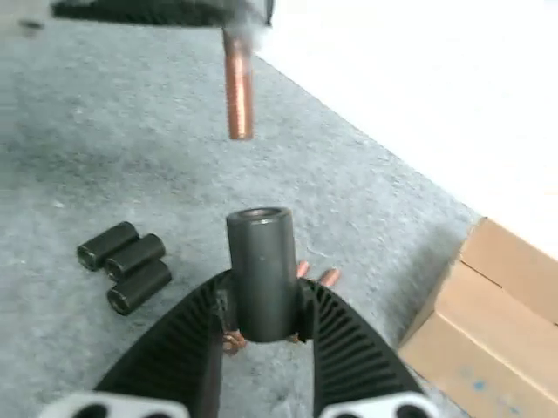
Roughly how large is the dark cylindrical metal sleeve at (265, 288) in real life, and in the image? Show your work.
Real span ≈ 3.9 cm
Edges: (258, 209), (270, 342)
Span in pixels = √((270 − 258)² + (342 − 209)²) = 134 px
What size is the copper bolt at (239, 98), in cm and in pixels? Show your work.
Real span ≈ 3.3 cm
Edges: (236, 37), (242, 138)
Span in pixels = √((242 − 236)² + (138 − 37)²) = 101 px
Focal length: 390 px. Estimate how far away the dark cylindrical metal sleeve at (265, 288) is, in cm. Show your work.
Distance from the camera = focal length × real span ÷ span in pixels = 390 × 3.9 ÷ 134 = 11.4 cm
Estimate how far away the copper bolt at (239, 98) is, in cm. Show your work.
Distance from the camera = focal length × real span ÷ span in pixels = 390 × 3.3 ÷ 101 = 12.7 cm
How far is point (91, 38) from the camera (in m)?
0.461
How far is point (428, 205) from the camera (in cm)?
42.8
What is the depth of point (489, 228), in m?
0.338
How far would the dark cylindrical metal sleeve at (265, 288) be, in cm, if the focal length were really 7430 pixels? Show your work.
Distance from the camera = focal length × real span ÷ span in pixels = 7430 × 3.9 ÷ 134 = 216.2 cm
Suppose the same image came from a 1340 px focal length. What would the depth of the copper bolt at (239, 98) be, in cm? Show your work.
Distance from the camera = focal length × real span ÷ span in pixels = 1340 × 3.3 ÷ 101 = 43.8 cm
